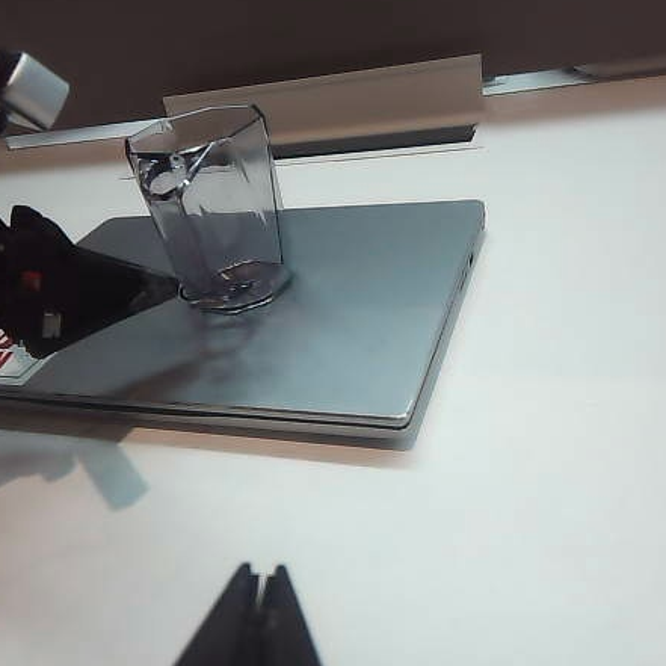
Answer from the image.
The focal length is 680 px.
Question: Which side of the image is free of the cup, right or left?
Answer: Right.

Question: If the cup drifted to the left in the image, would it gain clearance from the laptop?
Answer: Yes.

